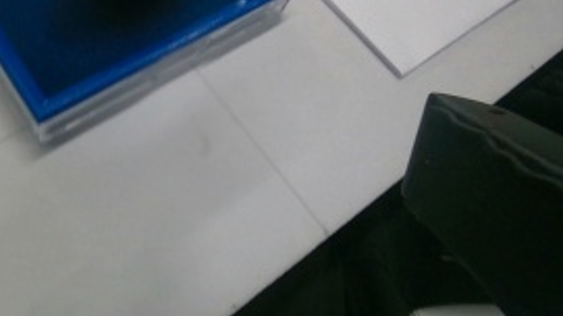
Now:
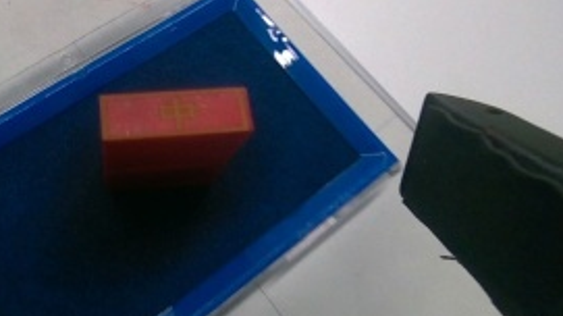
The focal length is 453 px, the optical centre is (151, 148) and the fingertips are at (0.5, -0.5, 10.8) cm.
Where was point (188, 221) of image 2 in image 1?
[145, 11]
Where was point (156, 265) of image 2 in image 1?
[123, 32]
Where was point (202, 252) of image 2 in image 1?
[153, 28]
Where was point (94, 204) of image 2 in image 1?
out of view
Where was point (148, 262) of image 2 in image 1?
[117, 31]
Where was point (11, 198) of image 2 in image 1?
out of view
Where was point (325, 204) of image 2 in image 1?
[237, 9]
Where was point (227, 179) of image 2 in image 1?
out of view
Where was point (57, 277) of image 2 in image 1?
[58, 35]
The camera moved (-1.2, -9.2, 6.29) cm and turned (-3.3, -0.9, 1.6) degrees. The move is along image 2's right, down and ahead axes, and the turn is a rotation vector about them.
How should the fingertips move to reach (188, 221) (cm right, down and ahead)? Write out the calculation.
Match in image 1: (145, 11)
Lens distortion: small
With the camera's turn undone = (145, 11) rotated by (3.3, 0.9, -1.6) degrees = (148, -18)
Shift in y = -18 - 221 = -239 px
Pixels from centre = -18 - 148 = -166 px
Depth = (focal length * move down - pixels from centre * move ahead) / shift = (453 * (-9.2) - (-166) * 6.29) / (-239) = (-4167.6 - (-1044.14)) / (-239) = -3123.46 / (-239) = 13.1 cm
Right of the camera = (x - centre x) * depth / focal length = (188 - 151) * 13.1 / 453 = 1.1 cm
Down from the camera = (y - centre y) * depth / focal length = (221 - 148) * 13.1 / 453 = 2.1 cm
Offset = (right, down, depth) - fingertips = (1.1, 2.1, 13.1) - (0.5, -0.5, 10.8) = (0.6, 2.6, 2.3) cm
Is that point where the fingertips would close? no
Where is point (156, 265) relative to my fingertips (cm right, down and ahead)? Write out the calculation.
Match in image 1: (123, 32)
Lens distortion: small
With the camera's turn undone = (123, 32) rotated by (3.3, 0.9, -1.6) degrees = (126, 5)
Shift in y = 5 - 265 = -260 px
Pixels from centre = 5 - 148 = -143 px
Depth = (focal length * move down - pixels from centre * move ahead) / shift = (453 * (-9.2) - (-143) * 6.29) / (-260) = (-4167.6 - (-899.47)) / (-260) = -3268.13 / (-260) = 12.6 cm
Right of the camera = (x - centre x) * depth / focal length = (156 - 151) * 12.6 / 453 = 0.1 cm
Down from the camera = (y - centre y) * depth / focal length = (265 - 148) * 12.6 / 453 = 3.3 cm
Offset = (right, down, depth) - fingertips = (0.1, 3.3, 12.6) - (0.5, -0.5, 10.8) = (-0.4, 3.8, 1.8) cm
Is that point where the fingertips would close? no
